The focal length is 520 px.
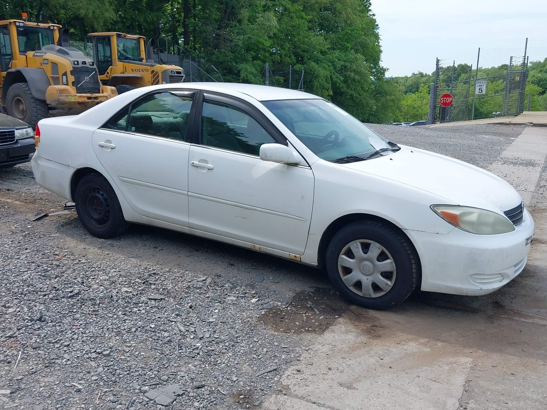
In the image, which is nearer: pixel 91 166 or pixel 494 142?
pixel 91 166

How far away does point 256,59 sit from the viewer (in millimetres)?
34603

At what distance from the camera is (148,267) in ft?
15.8

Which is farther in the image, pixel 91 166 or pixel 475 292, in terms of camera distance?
pixel 91 166

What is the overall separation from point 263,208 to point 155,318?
1244mm

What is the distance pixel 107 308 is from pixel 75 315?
236mm

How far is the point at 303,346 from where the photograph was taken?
11.7ft

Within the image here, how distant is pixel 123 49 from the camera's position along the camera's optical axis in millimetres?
17676

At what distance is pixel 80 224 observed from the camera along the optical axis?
19.6ft

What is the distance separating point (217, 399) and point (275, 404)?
334 millimetres

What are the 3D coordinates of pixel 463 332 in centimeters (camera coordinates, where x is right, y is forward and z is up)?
(141, 383, -95)

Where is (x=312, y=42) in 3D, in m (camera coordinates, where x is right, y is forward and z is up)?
(2.88, 38.67, 12.05)

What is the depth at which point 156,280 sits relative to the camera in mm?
4524

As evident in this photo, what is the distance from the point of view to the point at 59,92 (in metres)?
12.9

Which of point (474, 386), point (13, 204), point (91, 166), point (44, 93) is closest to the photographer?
point (474, 386)

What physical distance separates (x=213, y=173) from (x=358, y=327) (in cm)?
183

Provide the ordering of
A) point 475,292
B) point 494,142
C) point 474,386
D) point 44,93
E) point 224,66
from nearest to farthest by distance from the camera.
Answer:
point 474,386, point 475,292, point 44,93, point 494,142, point 224,66

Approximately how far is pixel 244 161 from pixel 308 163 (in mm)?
587

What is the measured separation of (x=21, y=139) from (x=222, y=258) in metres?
5.06

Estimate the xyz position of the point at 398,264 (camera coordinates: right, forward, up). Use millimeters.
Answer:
(939, 3879, -446)

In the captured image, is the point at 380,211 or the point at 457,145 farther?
the point at 457,145

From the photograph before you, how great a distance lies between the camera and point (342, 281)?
4.15m

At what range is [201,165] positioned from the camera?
4.67 m
